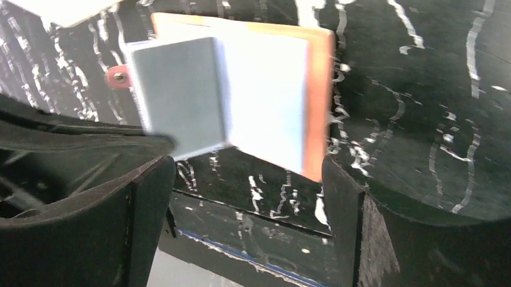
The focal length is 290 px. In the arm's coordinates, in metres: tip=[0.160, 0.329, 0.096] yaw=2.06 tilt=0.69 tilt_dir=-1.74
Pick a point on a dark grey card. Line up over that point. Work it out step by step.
Dark grey card: pixel (174, 67)
Spot straight below the gripper: (300, 118)
Offset right in the picture ~ -0.077 m
Offset up in the picture ~ 0.031 m
Picture right, in the arm's axes = (cos(yaw), sin(yaw)) = (cos(2.06), sin(2.06)) = (-0.470, 0.883)
Picture up, in the arm's axes = (-sin(yaw), cos(yaw)) = (-0.883, -0.470)
Move = offset right * picture right + offset up * picture up = -0.077 * (-0.470, 0.883) + 0.031 * (-0.883, -0.470) = (0.009, -0.083) m
Target = tip + move = (0.160, 0.329) + (0.009, -0.083) = (0.169, 0.246) m
Length of the move = sqrt(0.009**2 + (-0.083)**2) = 0.083 m
Lined up already (within 0.02 m)? 0.083 >= 0.02, so no
